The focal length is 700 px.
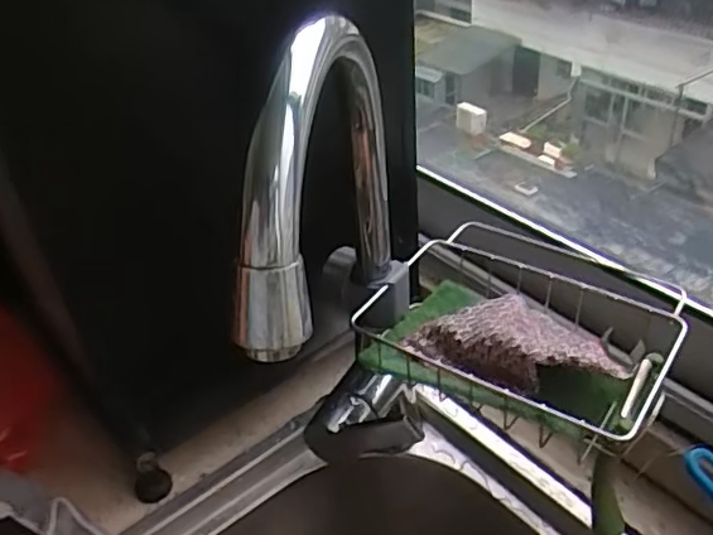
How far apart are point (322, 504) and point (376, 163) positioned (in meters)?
0.462

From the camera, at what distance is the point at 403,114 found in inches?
21.22

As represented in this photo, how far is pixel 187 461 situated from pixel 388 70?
1.118 ft

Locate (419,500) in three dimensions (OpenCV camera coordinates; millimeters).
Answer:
(66, 243, 736)

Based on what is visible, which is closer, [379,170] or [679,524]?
[379,170]

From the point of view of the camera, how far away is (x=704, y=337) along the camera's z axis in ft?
1.557

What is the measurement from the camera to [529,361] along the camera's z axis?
1.279ft

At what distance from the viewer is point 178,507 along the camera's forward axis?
524 mm

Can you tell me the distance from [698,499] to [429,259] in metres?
0.280

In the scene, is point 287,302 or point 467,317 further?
point 467,317

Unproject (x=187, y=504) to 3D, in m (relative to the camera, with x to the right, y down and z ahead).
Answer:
(-0.126, 0.176, 0.525)

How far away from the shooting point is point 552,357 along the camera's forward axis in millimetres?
390

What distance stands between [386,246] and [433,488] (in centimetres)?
36.5

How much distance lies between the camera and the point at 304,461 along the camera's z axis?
1.850 feet

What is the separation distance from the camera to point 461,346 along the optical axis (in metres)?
0.439

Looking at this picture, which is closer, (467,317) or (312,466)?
(467,317)

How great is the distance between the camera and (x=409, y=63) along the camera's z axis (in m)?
0.507

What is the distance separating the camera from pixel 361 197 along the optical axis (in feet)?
1.425

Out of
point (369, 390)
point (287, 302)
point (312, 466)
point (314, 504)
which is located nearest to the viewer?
point (287, 302)

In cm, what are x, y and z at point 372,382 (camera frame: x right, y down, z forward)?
(1.2, 8.5, 51.6)

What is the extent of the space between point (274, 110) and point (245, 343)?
92 mm

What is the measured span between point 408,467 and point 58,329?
0.377 metres

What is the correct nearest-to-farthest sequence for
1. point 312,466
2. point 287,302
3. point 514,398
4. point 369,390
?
point 287,302 → point 514,398 → point 369,390 → point 312,466
